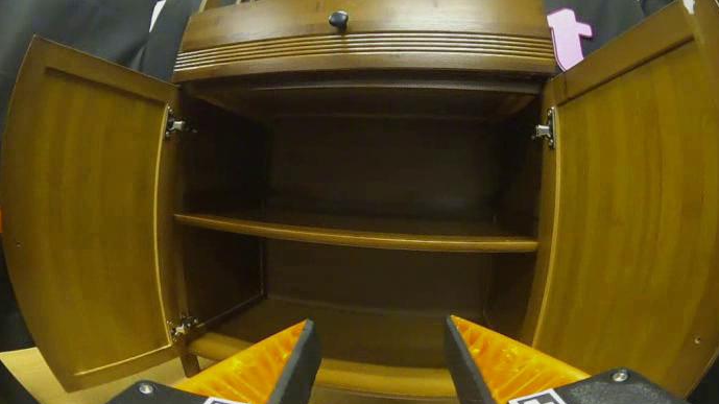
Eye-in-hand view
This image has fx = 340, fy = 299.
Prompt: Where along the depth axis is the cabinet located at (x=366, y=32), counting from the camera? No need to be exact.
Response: It's roughly 38cm from the lens.

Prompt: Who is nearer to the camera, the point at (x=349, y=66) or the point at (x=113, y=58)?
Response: The point at (x=349, y=66) is in front.

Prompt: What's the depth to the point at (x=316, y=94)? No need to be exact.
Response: Somewhere near 48cm.

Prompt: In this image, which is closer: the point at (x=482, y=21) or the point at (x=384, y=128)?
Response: The point at (x=482, y=21) is closer.

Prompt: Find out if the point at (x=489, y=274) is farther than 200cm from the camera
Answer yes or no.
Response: no

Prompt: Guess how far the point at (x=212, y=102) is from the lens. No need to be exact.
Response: Roughly 55cm from the viewpoint.

